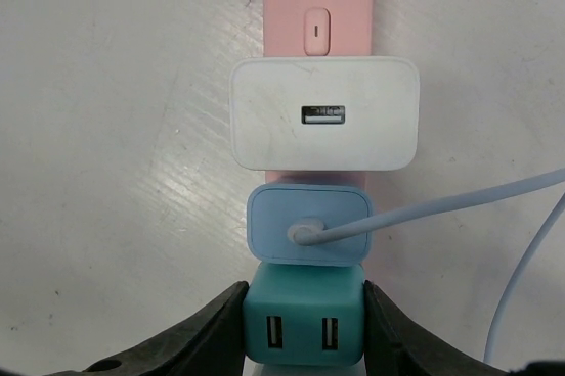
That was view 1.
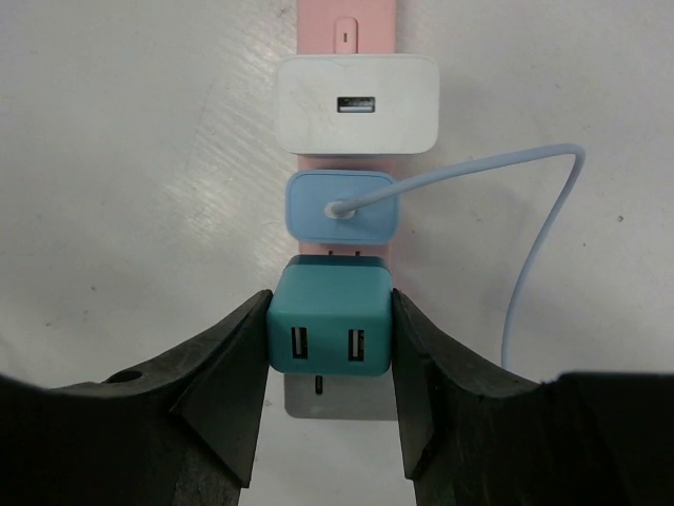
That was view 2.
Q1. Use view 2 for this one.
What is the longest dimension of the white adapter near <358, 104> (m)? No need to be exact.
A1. 0.05 meters

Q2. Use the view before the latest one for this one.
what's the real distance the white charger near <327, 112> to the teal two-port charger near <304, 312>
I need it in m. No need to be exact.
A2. 0.06 meters

